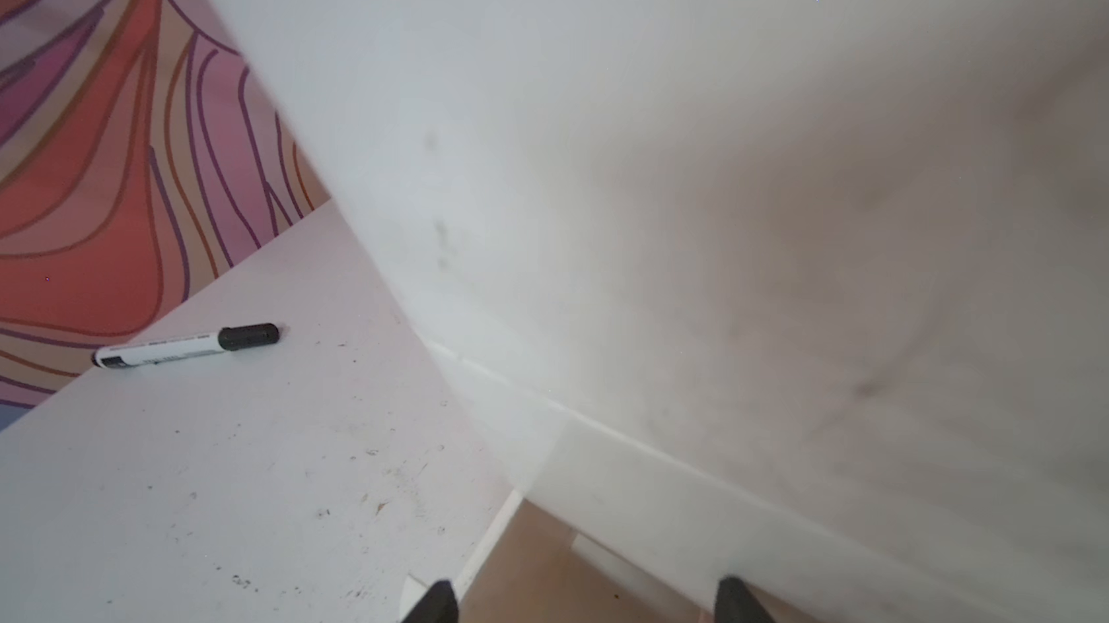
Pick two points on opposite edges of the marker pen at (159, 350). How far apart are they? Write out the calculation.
Physical size: about 14.7 cm
Endpoints: (92, 361), (279, 331)
Size in the image = sqrt((279 - 92)^2 + (361 - 331)^2) = 189 px
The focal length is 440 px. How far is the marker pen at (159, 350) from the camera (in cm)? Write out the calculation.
Depth = focal length * physical size / size in the image = 440 * 14.7 / 189 = 34.2 cm
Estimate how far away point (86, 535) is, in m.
0.259
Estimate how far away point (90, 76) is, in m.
0.348
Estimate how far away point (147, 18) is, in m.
0.362
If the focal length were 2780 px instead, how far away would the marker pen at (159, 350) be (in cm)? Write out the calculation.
Depth = focal length * physical size / size in the image = 2780 * 14.7 / 189 = 216.2 cm
